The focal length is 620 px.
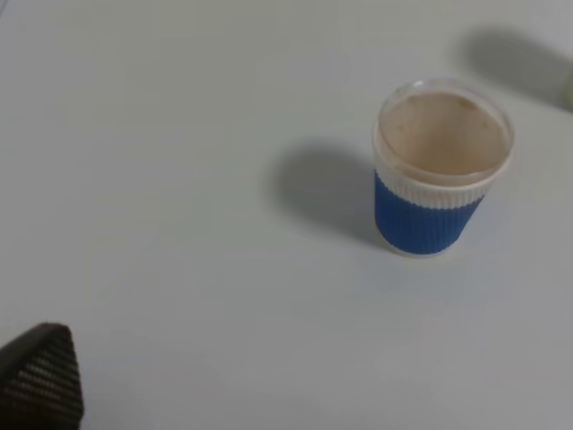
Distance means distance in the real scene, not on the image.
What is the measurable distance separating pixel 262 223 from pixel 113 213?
4.04 inches

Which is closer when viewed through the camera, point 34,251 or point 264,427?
point 264,427

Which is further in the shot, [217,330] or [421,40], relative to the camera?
[421,40]

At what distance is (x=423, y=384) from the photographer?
1.128 feet

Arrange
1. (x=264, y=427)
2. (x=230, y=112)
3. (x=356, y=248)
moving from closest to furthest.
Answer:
(x=264, y=427), (x=356, y=248), (x=230, y=112)

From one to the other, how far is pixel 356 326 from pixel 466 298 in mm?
70

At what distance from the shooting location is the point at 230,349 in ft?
1.181

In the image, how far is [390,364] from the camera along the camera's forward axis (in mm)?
352

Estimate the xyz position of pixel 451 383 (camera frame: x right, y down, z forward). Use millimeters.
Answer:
(91, 92, 344)

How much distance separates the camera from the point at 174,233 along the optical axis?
413 millimetres

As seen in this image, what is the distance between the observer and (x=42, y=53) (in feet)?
1.760

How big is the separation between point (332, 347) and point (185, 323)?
8.8 centimetres

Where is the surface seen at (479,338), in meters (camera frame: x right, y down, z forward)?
(0.111, 0.071, 0.361)

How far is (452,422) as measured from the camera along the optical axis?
1.084 feet

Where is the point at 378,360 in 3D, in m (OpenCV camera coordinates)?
(0.052, 0.083, 0.353)

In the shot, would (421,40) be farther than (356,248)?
Yes

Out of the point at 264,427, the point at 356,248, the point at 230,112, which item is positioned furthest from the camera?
the point at 230,112

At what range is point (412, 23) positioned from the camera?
55.0cm

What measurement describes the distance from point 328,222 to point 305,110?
0.112m

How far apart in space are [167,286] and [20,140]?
0.594 ft

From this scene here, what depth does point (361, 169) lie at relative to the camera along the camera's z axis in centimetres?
44.5

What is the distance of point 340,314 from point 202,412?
97 millimetres

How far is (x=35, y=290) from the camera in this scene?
38.9cm
